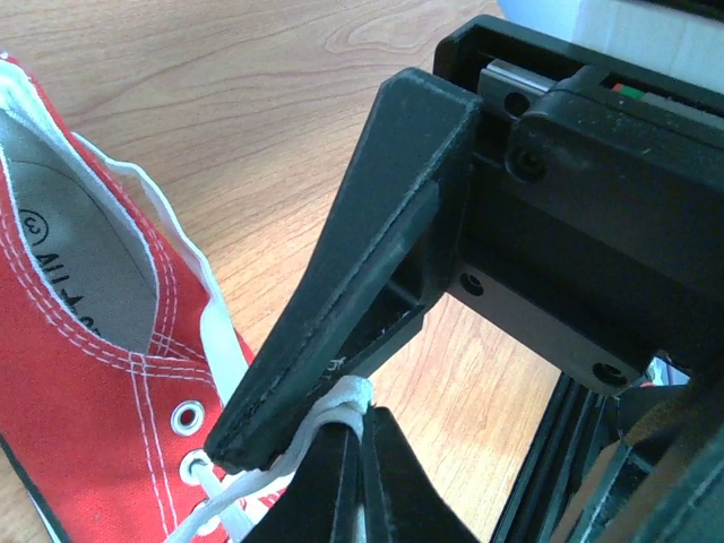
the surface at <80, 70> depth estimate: 190mm
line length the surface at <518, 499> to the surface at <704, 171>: 300mm
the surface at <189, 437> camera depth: 139mm
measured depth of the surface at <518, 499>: 305mm
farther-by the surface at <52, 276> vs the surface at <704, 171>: 81mm
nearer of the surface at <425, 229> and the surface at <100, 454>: the surface at <425, 229>
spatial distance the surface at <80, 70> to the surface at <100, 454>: 161mm
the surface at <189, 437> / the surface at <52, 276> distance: 72mm
